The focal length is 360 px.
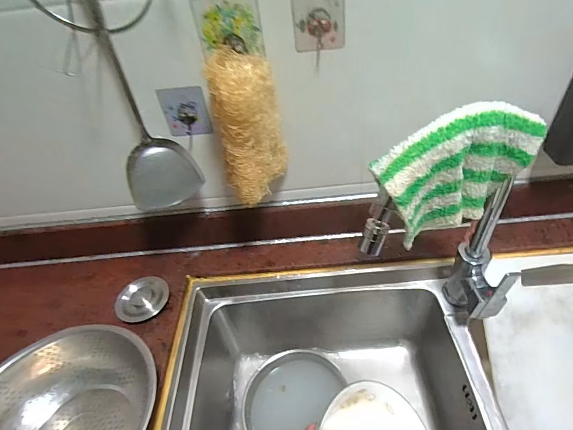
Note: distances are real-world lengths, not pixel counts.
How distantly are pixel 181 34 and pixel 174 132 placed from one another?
0.439 ft

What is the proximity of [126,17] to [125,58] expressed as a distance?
0.045 meters

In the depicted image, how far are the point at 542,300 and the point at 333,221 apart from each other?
361mm

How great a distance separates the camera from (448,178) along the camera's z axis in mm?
328

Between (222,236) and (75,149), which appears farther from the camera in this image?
(75,149)

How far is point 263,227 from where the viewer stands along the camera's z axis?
64.1cm

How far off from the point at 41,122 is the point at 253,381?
3.422 feet

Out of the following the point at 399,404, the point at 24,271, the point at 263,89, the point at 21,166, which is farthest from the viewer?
the point at 21,166

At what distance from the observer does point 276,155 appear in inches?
19.95

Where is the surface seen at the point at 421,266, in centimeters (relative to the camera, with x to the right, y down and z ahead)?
(23.7, 9.1, 61.2)

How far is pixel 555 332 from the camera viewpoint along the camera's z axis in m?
0.544

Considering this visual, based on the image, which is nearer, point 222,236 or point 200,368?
point 200,368

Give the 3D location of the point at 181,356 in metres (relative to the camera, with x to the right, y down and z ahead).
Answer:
(-0.160, 0.217, 0.552)

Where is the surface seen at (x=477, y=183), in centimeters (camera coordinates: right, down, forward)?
(19.4, -3.2, 35.2)

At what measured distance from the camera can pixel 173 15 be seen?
0.420m

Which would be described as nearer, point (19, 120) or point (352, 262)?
point (352, 262)

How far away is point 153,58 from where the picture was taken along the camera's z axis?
0.457 meters

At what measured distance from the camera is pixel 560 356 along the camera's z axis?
535 millimetres

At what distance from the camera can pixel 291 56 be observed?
1.475 feet

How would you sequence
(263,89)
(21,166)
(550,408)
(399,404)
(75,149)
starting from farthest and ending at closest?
(75,149), (21,166), (550,408), (399,404), (263,89)

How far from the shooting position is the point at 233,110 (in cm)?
39.4

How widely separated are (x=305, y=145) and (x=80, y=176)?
3.136ft

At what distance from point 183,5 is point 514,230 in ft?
2.093
